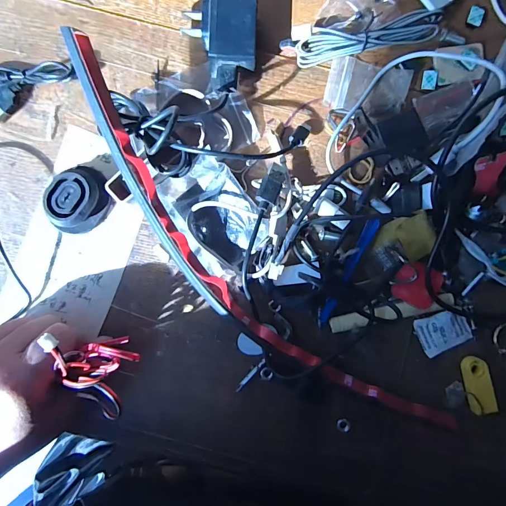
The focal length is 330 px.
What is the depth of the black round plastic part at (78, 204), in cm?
24.2
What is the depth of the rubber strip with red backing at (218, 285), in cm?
22.0
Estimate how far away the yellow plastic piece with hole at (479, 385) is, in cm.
24.1
